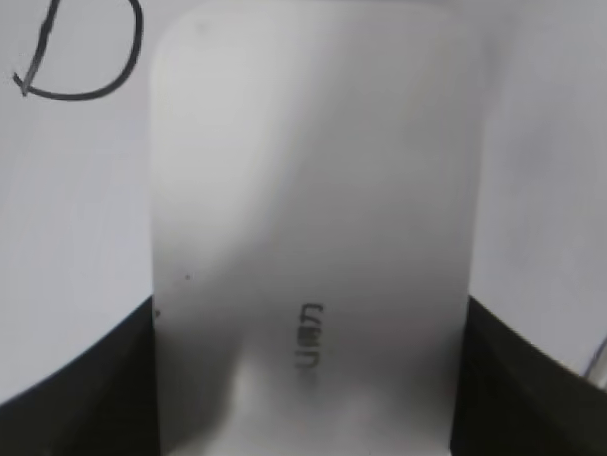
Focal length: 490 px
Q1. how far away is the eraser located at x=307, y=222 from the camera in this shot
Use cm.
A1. ~8.8 cm

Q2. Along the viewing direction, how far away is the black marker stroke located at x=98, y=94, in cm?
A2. ~23.2 cm

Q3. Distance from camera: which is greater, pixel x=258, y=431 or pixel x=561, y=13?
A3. pixel x=561, y=13

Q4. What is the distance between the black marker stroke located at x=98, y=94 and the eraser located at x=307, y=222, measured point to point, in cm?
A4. ~18.5 cm

